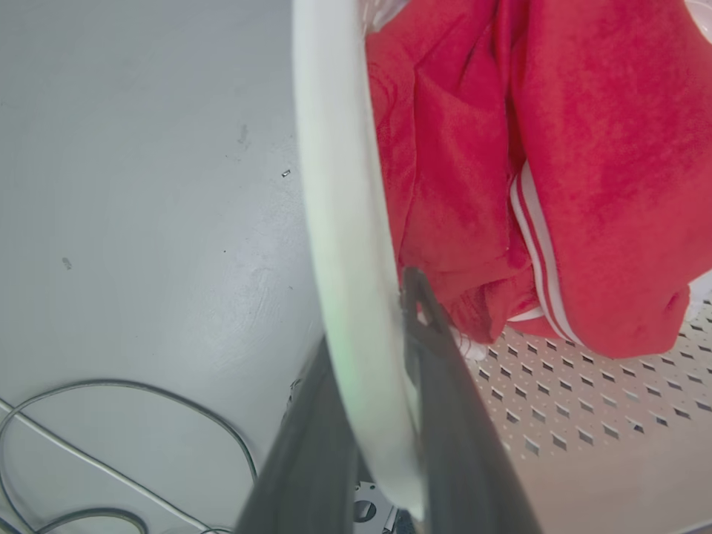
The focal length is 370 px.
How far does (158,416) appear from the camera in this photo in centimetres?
46.0

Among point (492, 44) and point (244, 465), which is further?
point (244, 465)

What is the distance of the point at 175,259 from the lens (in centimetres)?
42.6

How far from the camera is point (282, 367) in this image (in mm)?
444

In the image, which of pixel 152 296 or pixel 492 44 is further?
pixel 152 296

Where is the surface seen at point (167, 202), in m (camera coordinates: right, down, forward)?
(-0.202, -0.070, 0.413)

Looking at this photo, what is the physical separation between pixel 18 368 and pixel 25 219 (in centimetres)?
18.0

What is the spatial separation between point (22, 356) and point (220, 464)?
0.26 metres

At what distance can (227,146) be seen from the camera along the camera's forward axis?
39.7 cm

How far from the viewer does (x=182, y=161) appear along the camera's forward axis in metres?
0.40

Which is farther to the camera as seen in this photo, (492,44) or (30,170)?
(30,170)

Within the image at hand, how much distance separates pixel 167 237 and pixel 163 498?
338 millimetres

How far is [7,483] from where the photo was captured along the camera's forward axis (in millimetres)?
484

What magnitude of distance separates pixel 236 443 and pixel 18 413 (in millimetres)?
253

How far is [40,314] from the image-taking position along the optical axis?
0.45 m

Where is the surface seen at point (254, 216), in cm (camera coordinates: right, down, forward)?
(-11.0, -5.5, 40.9)

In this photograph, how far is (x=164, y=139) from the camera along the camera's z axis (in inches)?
15.66

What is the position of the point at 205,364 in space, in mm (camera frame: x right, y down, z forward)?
(-173, 113, 446)

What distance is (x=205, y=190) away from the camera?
40.8 cm

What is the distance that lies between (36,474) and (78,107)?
1.462 feet
